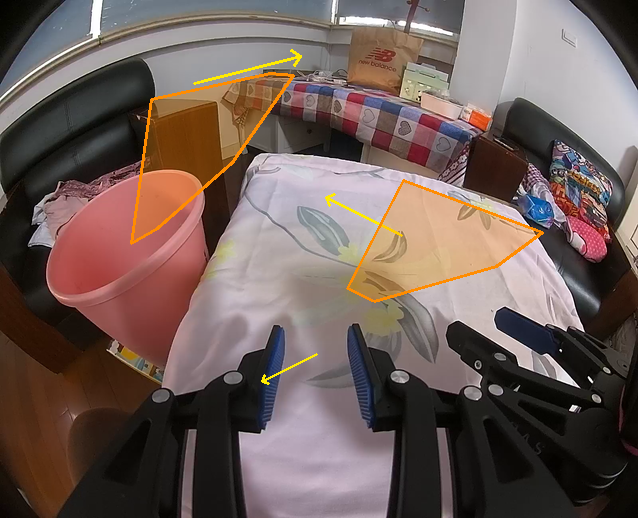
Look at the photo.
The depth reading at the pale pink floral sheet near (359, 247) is 25.6 centimetres.
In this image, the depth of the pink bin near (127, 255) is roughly 31.6 centimetres.
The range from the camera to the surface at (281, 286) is 21.3 centimetres.
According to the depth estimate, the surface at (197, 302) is 18.6 centimetres from the camera.
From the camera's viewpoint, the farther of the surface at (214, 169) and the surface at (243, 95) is the surface at (243, 95).
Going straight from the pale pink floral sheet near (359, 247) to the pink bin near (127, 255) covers 36.1 centimetres.
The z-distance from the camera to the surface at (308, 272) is 22.7 centimetres.
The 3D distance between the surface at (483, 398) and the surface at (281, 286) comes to 17.8 centimetres.
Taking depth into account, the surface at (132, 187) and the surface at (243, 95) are 120.7 centimetres apart.
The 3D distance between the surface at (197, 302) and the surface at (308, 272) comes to 10.3 centimetres.
